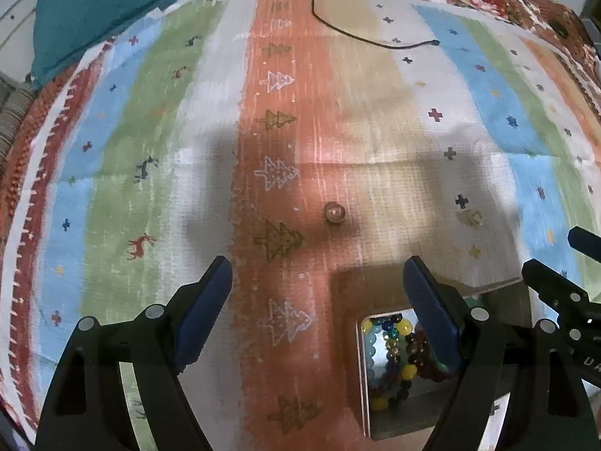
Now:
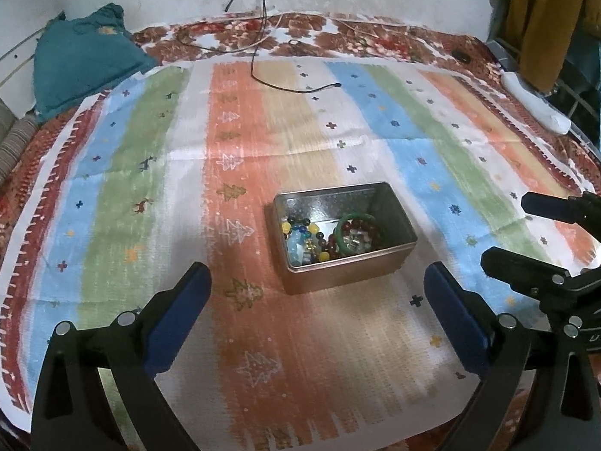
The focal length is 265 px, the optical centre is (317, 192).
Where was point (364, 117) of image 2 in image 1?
[476, 104]
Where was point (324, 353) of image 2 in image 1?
out of view
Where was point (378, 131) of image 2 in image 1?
[494, 133]
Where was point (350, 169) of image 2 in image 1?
[460, 201]
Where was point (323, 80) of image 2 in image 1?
[416, 32]
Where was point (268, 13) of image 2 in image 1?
out of view
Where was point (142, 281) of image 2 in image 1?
hidden
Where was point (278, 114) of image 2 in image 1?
[355, 83]
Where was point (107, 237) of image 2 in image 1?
[100, 292]
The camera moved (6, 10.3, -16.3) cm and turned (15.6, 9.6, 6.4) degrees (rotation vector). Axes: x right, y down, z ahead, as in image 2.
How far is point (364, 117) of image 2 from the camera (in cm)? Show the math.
Match in image 1: (476, 104)
Lens distortion: too large to triangulate
Depth ≈ 53.0 cm
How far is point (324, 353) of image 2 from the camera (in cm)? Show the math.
Match in image 1: out of view, so can't triangulate
Depth ≈ 22.9 cm
